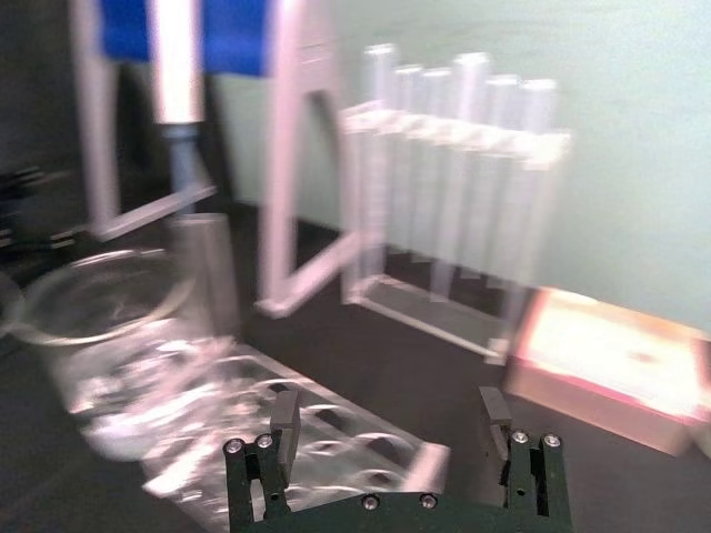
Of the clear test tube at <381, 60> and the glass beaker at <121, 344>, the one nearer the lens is the glass beaker.
